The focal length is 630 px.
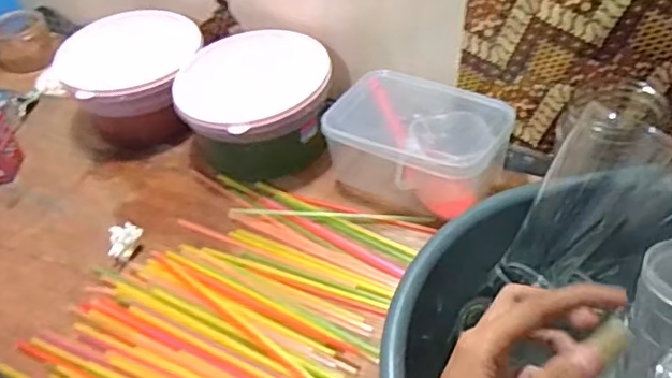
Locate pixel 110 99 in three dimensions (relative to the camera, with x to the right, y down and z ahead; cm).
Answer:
(-29.3, -11.6, 81.4)

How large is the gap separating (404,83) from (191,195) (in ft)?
0.988

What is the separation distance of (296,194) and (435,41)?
0.807ft

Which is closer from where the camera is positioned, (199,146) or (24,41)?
(199,146)

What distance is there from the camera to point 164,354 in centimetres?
61.3

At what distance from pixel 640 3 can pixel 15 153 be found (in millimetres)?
774

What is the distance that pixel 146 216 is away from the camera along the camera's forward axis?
0.771 meters

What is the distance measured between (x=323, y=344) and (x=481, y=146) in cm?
25.8

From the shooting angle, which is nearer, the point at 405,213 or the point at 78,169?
the point at 405,213

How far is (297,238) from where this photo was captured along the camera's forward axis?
2.359 feet

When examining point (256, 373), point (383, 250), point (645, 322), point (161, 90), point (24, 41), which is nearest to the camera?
point (645, 322)

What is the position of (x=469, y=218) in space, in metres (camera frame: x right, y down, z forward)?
(0.106, 0.023, 0.496)

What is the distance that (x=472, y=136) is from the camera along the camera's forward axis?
669 mm

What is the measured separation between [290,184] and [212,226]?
0.118 meters

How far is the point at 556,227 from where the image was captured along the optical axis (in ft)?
1.641

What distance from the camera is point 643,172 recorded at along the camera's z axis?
0.472 m

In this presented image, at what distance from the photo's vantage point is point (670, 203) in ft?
1.541

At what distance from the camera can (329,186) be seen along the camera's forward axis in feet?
2.557

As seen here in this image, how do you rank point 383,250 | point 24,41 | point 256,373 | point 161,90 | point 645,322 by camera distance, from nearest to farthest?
point 645,322
point 256,373
point 383,250
point 161,90
point 24,41

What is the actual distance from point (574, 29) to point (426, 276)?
1.100 ft

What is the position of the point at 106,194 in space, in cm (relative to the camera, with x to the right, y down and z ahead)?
(-29.7, 0.8, 81.3)

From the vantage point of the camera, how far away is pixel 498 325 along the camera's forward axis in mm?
319

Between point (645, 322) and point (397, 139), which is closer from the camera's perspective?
point (645, 322)
